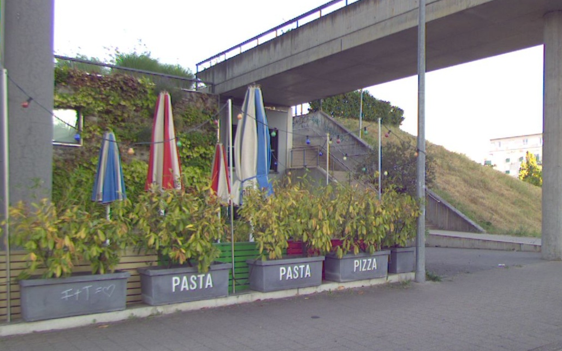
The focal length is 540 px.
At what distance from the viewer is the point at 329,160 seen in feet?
87.7

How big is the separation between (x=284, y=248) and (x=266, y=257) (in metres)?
0.47

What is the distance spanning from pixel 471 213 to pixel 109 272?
16627 millimetres

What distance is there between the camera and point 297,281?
7.61m

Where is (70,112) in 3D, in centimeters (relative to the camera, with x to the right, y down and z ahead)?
(-699, -204, 1992)

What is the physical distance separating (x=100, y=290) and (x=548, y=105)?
10126mm

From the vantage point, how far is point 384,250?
841 cm

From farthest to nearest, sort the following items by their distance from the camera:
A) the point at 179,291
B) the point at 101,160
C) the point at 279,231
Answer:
1. the point at 101,160
2. the point at 279,231
3. the point at 179,291

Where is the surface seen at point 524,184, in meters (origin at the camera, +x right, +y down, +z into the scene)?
(13.66, 0.42, 28.89)

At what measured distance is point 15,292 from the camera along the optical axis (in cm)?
630

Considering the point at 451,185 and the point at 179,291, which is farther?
the point at 451,185

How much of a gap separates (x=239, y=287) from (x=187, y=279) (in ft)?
3.65

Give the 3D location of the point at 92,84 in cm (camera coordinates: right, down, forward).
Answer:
(-630, -295, 1993)

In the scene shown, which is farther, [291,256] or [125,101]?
[125,101]

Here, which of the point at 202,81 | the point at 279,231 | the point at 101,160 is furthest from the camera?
the point at 202,81

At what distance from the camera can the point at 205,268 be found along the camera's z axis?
6.83 meters

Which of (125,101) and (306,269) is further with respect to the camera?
(125,101)

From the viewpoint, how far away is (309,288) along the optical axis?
25.5 ft

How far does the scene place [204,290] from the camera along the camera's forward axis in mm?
6857

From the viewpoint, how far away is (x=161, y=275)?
663 cm

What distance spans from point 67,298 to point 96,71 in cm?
1909

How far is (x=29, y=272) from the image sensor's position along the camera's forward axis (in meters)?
6.33

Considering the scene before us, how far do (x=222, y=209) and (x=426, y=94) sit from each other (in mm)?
3966
